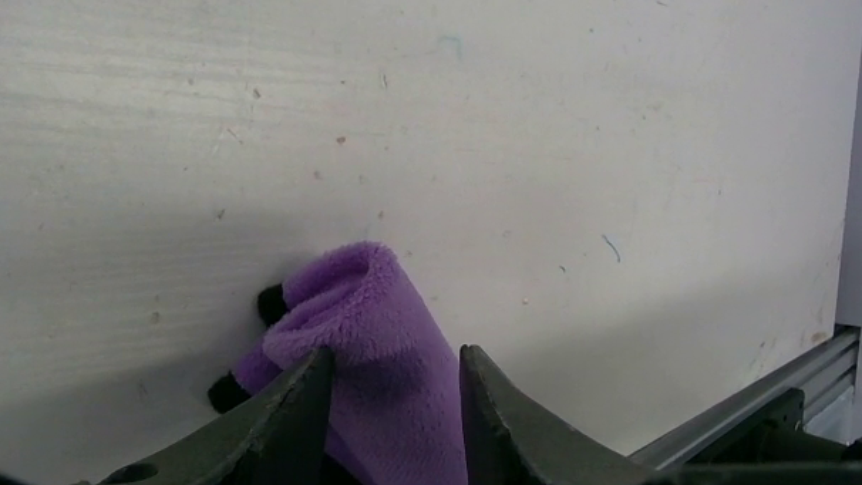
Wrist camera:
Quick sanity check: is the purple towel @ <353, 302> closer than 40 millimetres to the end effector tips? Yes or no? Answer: Yes.
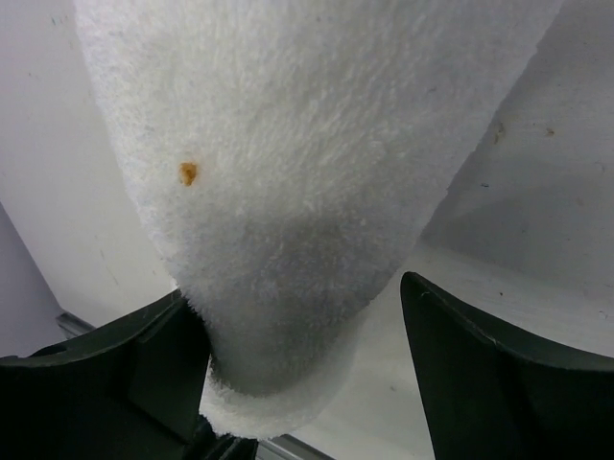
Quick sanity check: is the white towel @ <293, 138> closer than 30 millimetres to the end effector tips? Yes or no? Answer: No.
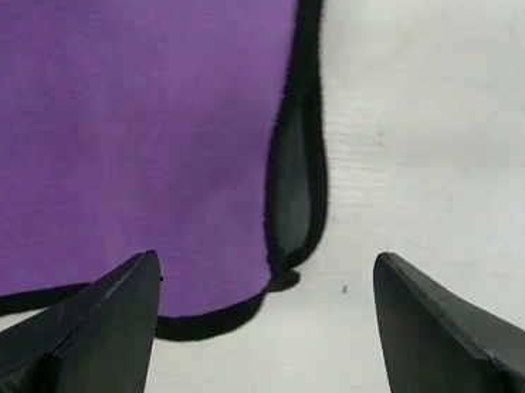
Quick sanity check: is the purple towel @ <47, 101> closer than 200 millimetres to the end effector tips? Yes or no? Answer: Yes.
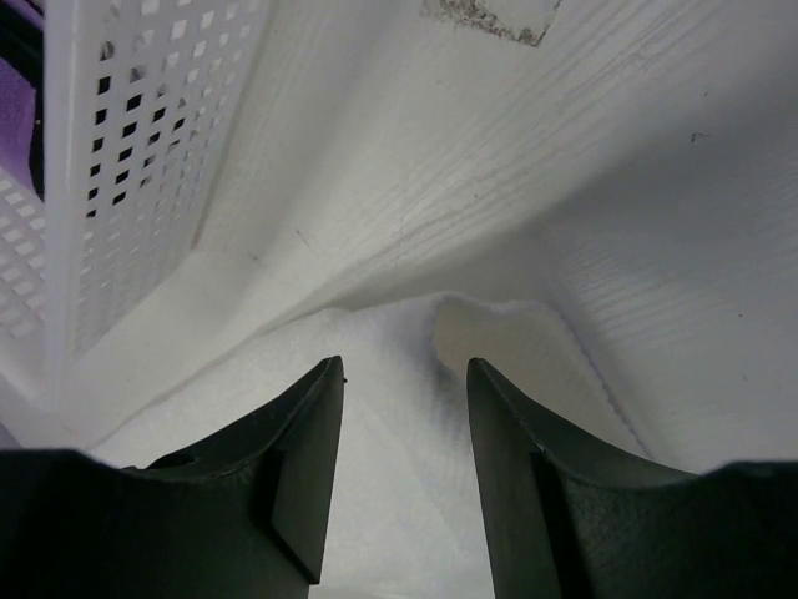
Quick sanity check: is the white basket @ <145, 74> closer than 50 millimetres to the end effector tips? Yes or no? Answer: No.
